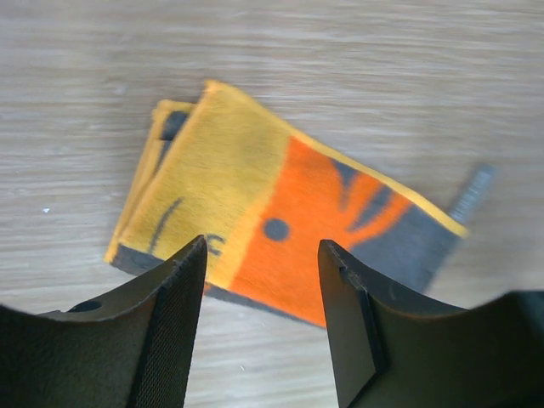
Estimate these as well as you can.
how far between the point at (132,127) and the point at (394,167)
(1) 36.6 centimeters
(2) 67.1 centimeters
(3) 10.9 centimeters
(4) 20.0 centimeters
4
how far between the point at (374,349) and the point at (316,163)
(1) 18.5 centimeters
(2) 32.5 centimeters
1
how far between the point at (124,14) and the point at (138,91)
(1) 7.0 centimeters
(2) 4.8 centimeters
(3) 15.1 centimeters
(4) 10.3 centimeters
2
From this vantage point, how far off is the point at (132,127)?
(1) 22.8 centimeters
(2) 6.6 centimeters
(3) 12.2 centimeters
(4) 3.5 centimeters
1
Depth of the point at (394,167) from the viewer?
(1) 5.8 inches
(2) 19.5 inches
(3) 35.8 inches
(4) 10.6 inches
4
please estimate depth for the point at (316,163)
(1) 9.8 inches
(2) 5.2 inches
1
